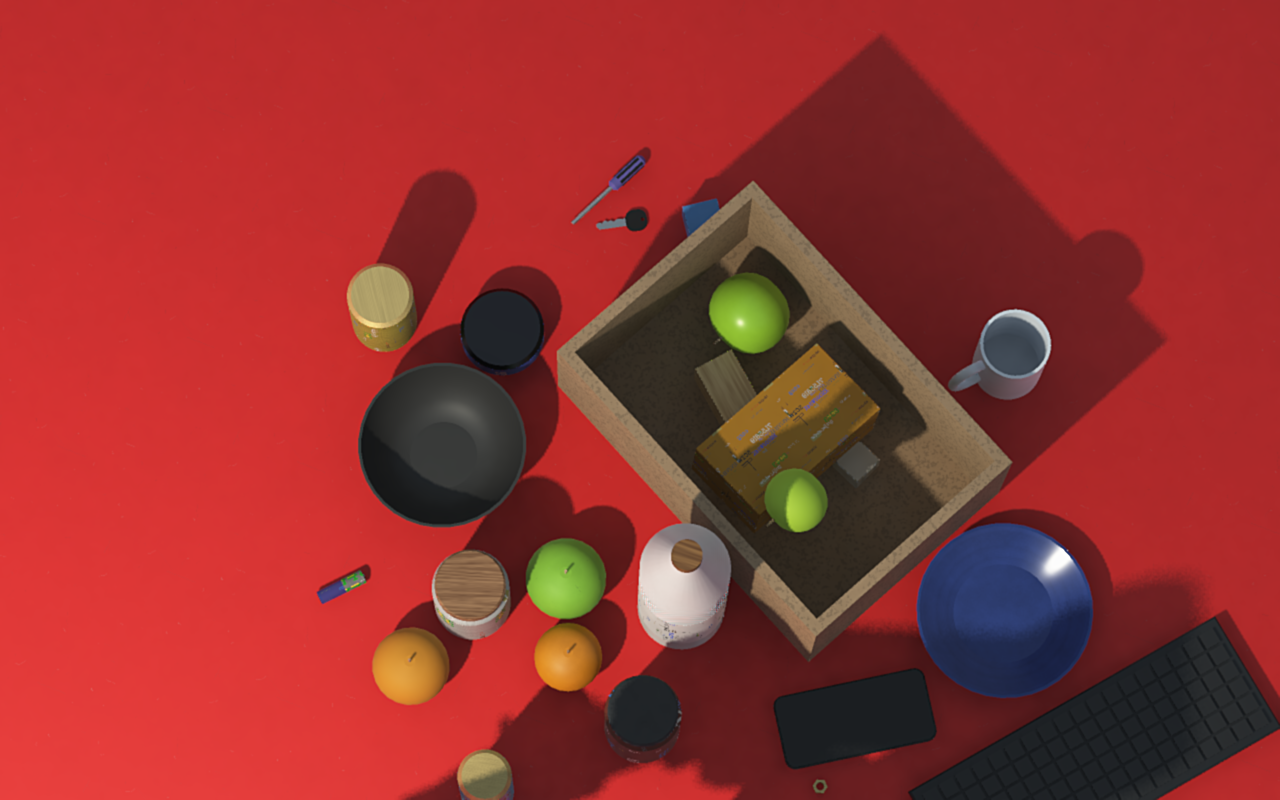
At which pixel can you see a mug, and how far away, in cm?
[1007, 356], 505.4 cm

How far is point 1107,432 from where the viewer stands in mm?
5043

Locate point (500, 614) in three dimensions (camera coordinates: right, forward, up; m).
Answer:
(-0.138, 4.920, -0.213)

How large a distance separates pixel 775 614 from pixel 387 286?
50.7 cm

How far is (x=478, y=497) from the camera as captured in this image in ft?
16.430

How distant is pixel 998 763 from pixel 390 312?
29.77 inches

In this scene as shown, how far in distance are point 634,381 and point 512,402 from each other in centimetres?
13.9

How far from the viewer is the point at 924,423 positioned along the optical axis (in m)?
5.017

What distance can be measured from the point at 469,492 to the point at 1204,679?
764 millimetres

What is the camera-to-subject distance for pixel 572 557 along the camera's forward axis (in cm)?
494.0

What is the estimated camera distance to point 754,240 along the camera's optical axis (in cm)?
506.1

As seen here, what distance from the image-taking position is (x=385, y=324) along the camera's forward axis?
4.935 meters

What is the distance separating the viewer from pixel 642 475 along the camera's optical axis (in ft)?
16.444

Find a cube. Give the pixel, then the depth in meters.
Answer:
(857,464), 4.998 meters

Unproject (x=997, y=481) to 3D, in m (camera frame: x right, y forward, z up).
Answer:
(0.354, 4.915, -0.081)

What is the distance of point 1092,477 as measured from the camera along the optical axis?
5.034 metres
